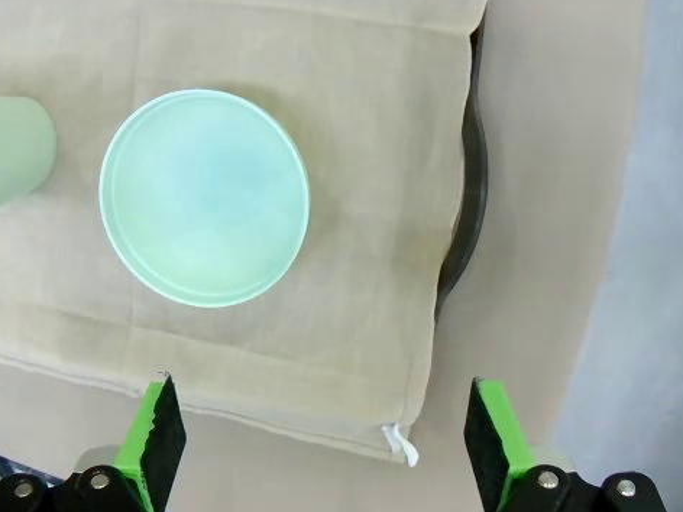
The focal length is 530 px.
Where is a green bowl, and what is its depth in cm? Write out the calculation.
Location: (206, 195)
Opposite edges: (204, 90), (204, 307)
Span in the image = 307 - 90 = 217 px
Actual span ~ 11.4 cm
Distance from the camera = focal length * actual span / span in the image = 530 * 11.4 / 217 = 27.8 cm
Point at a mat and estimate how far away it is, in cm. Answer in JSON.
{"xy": [284, 6], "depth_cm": 27.4}
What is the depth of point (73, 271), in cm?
34.1
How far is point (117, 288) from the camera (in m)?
0.339
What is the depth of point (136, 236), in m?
0.282
